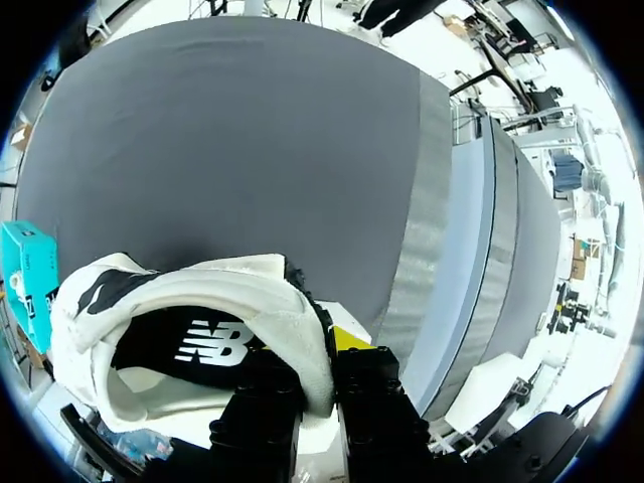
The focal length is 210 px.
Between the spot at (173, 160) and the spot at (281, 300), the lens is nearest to the spot at (281, 300).
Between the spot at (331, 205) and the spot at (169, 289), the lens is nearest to the spot at (169, 289).
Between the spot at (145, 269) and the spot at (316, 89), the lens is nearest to the spot at (145, 269).
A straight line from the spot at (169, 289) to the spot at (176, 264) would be 307 mm long.
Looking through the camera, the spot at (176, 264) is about 318 mm away.
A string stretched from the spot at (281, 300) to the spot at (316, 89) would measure 430 mm.
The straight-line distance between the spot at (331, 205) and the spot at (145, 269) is 378 mm.
